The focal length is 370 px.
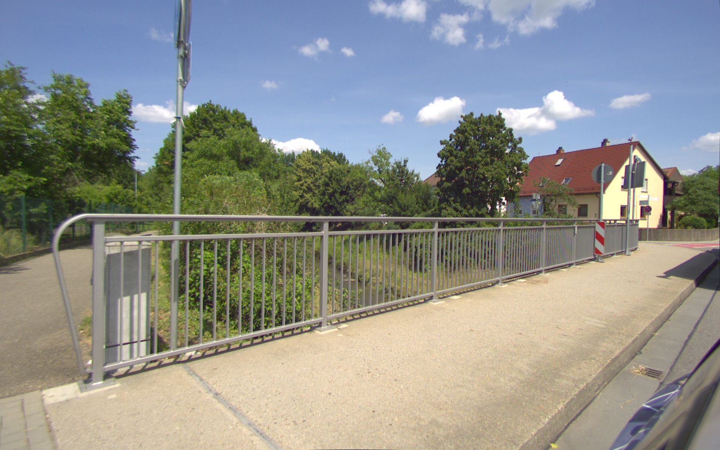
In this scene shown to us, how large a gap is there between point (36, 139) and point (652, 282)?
18949mm

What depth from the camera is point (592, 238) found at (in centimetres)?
1149

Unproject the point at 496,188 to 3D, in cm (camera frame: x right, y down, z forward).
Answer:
(1271, -281, 3349)

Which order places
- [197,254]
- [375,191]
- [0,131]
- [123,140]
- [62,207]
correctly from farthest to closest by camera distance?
[375,191] > [62,207] > [123,140] > [0,131] > [197,254]

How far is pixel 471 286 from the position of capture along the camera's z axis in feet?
90.5

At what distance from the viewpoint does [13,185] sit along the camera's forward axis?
44.4 feet

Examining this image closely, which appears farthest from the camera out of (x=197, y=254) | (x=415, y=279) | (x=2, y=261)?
(x=415, y=279)

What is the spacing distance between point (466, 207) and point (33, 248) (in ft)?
97.4

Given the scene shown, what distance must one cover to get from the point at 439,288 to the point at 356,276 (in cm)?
1313

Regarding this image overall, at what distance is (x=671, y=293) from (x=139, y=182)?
76056mm

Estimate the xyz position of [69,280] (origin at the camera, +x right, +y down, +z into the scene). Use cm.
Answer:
(-214, 43, 279)

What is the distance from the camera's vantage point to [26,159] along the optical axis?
14198mm

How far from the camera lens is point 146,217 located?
309 centimetres

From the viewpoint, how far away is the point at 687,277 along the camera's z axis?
8657mm

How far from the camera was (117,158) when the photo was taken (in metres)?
17.3

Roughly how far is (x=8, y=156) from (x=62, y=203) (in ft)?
14.5

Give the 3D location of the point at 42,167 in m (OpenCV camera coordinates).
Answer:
(-12.04, -1.98, 14.32)

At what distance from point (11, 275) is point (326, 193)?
6308 centimetres

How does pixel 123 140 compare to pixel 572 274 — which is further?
pixel 123 140

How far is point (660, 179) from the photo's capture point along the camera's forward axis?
38067 mm

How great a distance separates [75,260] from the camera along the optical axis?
11.7 meters

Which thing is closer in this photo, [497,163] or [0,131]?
[0,131]

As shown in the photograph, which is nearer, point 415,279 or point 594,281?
point 594,281
